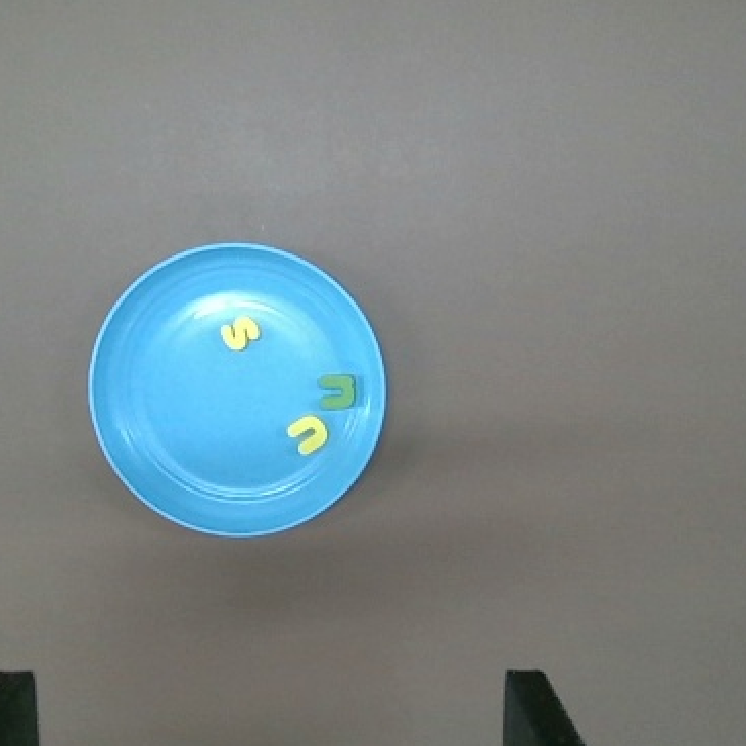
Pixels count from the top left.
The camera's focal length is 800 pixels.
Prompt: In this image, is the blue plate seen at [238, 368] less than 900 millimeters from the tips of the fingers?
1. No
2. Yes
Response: 2. Yes

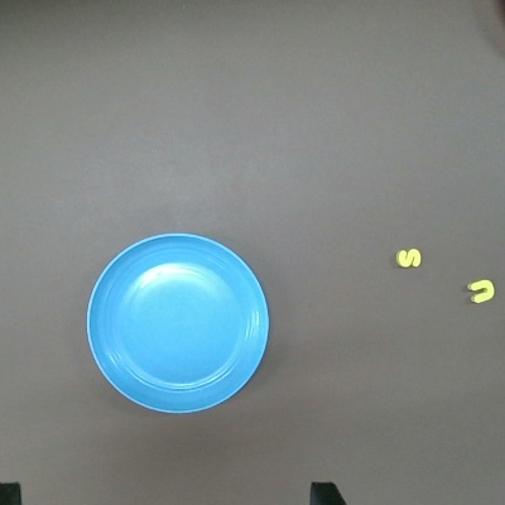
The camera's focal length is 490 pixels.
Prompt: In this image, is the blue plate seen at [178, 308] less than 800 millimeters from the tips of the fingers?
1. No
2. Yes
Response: 2. Yes

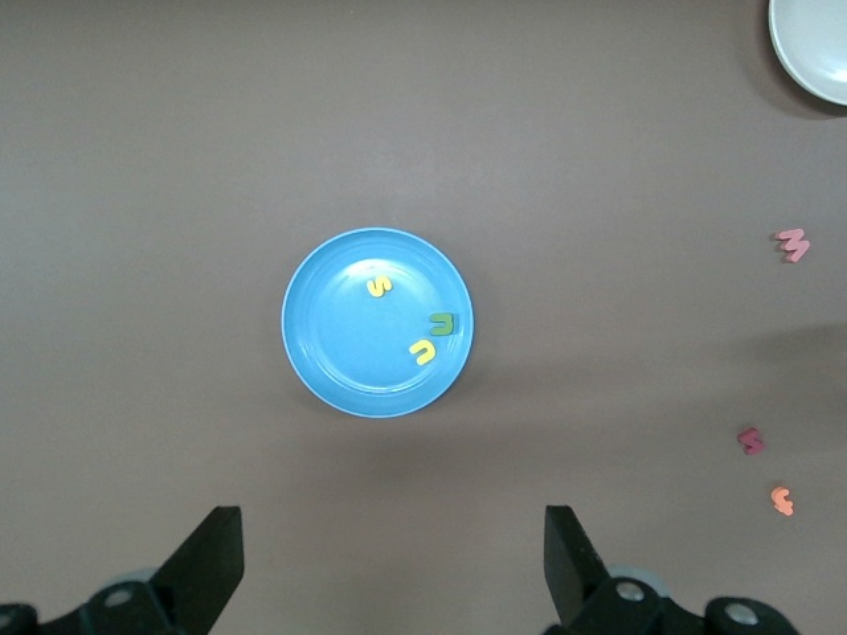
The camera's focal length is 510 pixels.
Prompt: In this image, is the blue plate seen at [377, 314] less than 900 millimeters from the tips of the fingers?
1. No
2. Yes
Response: 2. Yes

